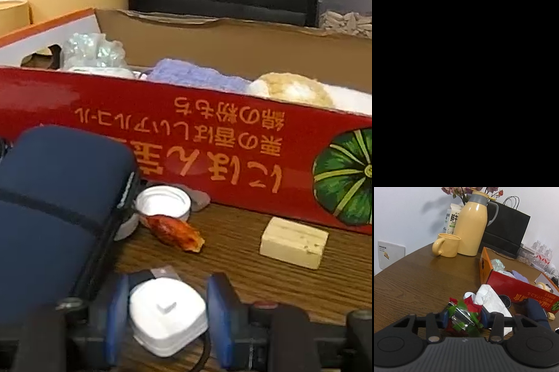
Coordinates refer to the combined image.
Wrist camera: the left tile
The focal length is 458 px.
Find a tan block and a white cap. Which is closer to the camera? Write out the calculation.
Tan block: pixel (293, 243), depth ≈ 21.9 cm
White cap: pixel (163, 203), depth ≈ 25.2 cm
Compare the depths: 21.9 < 25.2
Answer: tan block
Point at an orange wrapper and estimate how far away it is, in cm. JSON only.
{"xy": [176, 232], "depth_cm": 22.8}
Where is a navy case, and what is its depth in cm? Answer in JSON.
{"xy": [37, 224], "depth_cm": 19.0}
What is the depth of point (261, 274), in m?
0.216
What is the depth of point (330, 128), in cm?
22.0
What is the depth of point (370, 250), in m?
0.232
